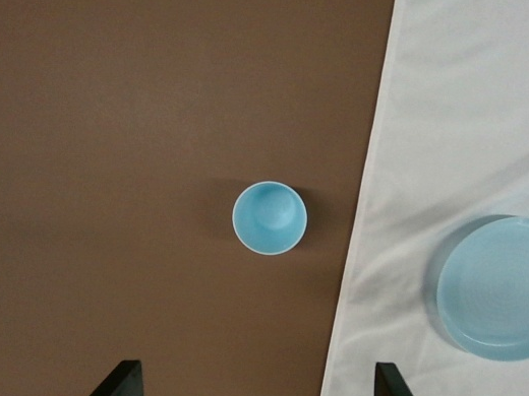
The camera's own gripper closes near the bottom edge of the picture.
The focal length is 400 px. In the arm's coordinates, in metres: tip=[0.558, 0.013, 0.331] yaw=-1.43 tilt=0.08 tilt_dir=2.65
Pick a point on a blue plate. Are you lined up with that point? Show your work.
Blue plate: at (514, 294)
Where the gripper would land: (287, 244)
Gap right in the image ≈ 0.282 m
Gap up in the image ≈ -0.068 m
Image right, in the arm's axes = (cos(yaw), sin(yaw)) = (cos(-1.43), sin(-1.43)) = (0.140, -0.990)
Image up, in the arm's axes = (-sin(yaw), cos(yaw)) = (0.990, 0.140)
Move = gap right * image right + gap up * image up = 0.282 * (0.140, -0.990) + (-0.068) * (0.990, 0.140) = (-0.028, -0.289) m
Goal = tip + move = (0.558, 0.013) + (-0.028, -0.289) = (0.530, -0.276) m
Length of the move = sqrt((-0.028)^2 + (-0.289)^2) = 0.290 m
Lined up (within 0.02 m)? 0.290 >= 0.02, so no
